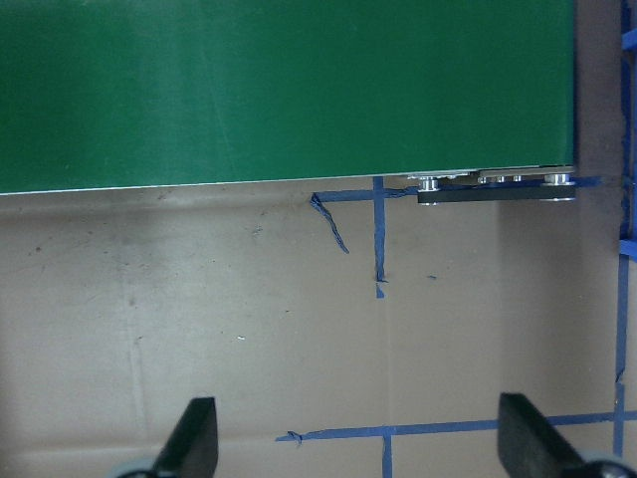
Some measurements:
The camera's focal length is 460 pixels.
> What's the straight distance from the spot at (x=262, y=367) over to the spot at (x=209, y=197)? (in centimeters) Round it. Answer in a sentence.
That's roughly 18cm.
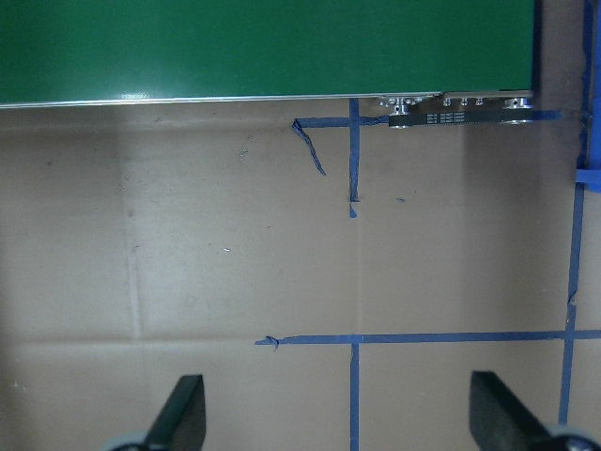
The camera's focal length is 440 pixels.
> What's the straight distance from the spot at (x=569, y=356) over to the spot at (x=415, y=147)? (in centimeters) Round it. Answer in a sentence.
That's roughly 29cm.
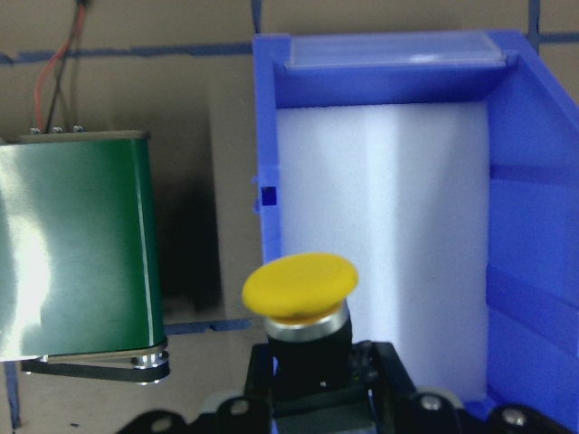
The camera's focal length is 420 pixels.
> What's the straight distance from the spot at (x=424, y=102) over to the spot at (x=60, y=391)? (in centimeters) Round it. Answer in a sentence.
That's roughly 40cm.
